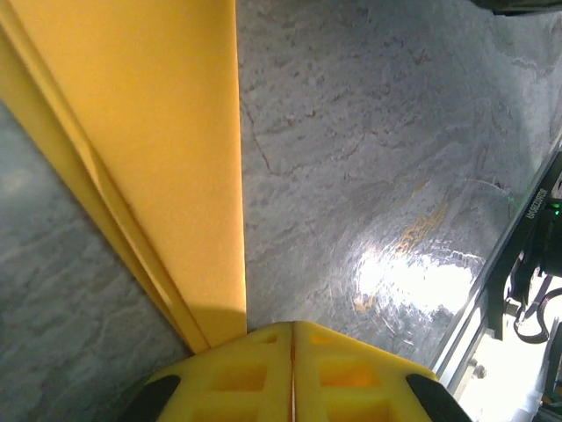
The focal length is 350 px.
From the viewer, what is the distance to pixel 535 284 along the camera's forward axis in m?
0.274

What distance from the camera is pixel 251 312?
0.281 feet

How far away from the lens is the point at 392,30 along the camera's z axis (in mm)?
106

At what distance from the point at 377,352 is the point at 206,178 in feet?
0.164

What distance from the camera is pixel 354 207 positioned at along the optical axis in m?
0.108

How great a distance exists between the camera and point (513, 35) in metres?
0.183

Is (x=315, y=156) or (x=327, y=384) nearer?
(x=327, y=384)

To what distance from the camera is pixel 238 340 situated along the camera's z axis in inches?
3.06

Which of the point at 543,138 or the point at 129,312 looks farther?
the point at 543,138

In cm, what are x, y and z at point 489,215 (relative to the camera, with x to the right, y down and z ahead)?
(12.6, 0.3, 21.1)

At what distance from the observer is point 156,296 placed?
0.067 metres

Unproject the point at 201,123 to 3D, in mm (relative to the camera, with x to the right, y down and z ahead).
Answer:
(-16, -17, 67)

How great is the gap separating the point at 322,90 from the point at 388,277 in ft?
0.255

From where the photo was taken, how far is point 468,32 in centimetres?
14.4

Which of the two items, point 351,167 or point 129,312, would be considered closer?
point 129,312

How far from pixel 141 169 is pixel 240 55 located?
0.101ft

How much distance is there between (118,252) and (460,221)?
0.168 meters
